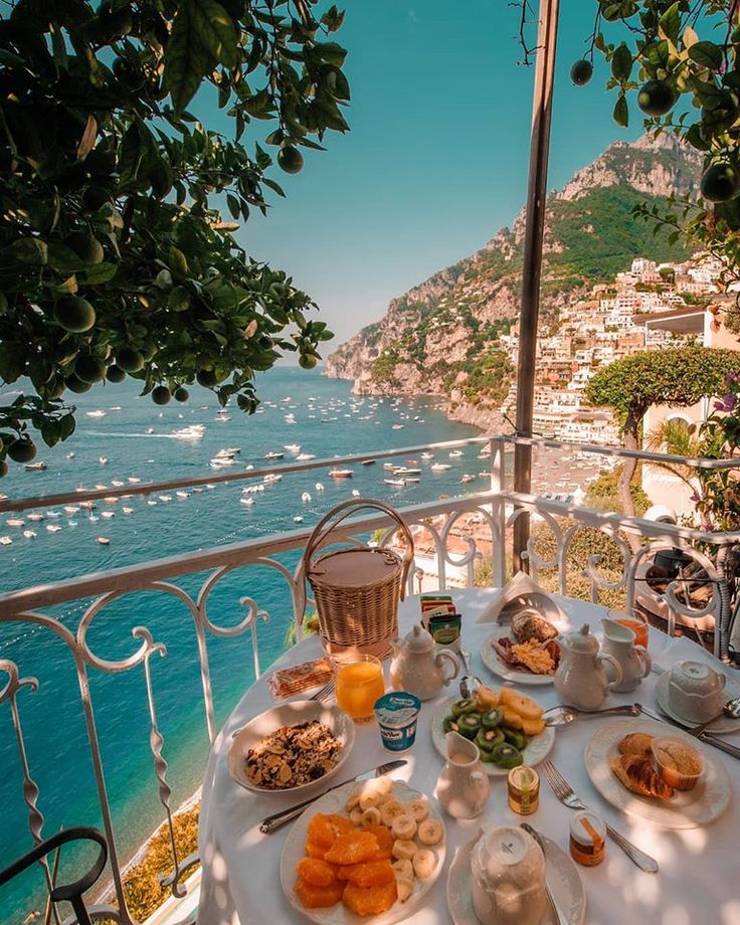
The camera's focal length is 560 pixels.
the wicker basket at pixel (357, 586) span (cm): 27.8
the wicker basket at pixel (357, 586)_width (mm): 172
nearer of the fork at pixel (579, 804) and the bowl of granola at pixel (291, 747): fork
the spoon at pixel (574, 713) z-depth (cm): 84.6
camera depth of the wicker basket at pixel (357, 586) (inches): 37.9
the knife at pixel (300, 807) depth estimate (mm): 724
